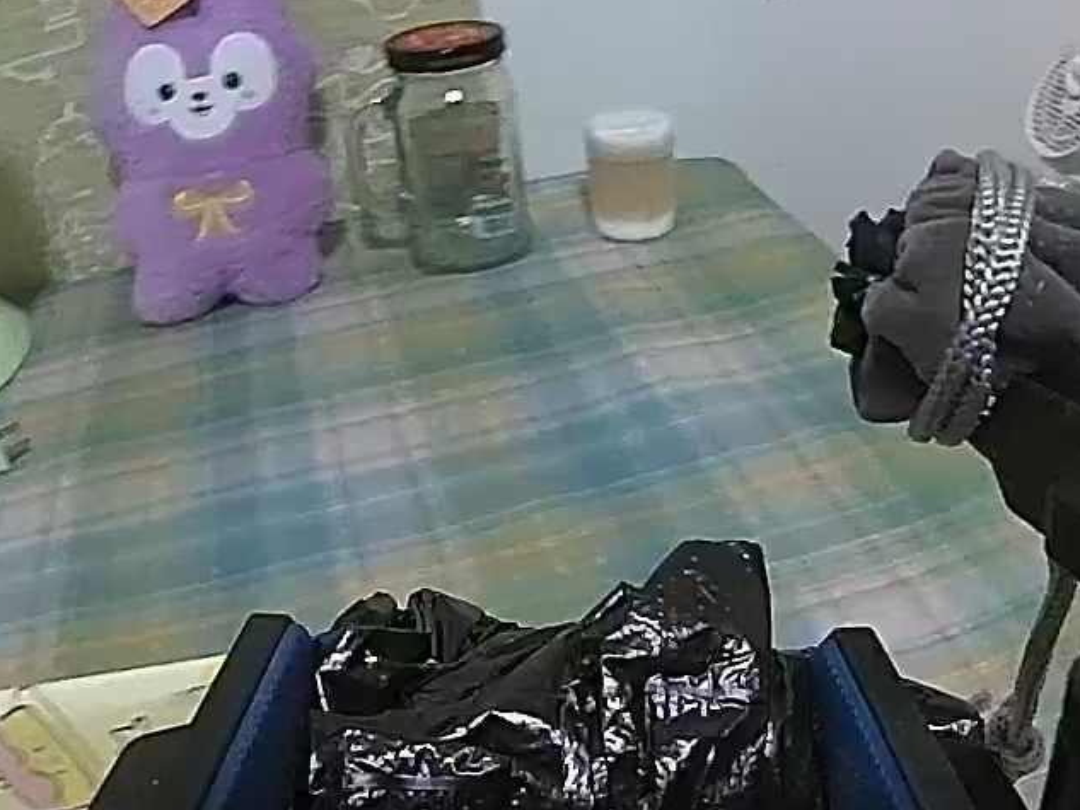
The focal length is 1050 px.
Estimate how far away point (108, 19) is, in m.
0.582
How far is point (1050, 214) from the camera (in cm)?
12.7
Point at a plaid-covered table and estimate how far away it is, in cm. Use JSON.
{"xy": [372, 439], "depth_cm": 49.7}
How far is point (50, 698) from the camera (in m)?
0.238
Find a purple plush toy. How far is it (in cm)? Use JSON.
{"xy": [210, 140], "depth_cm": 57.6}
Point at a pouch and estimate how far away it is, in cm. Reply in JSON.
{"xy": [1038, 311], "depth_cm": 11.9}
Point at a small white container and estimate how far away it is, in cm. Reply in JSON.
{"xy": [632, 178], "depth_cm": 63.7}
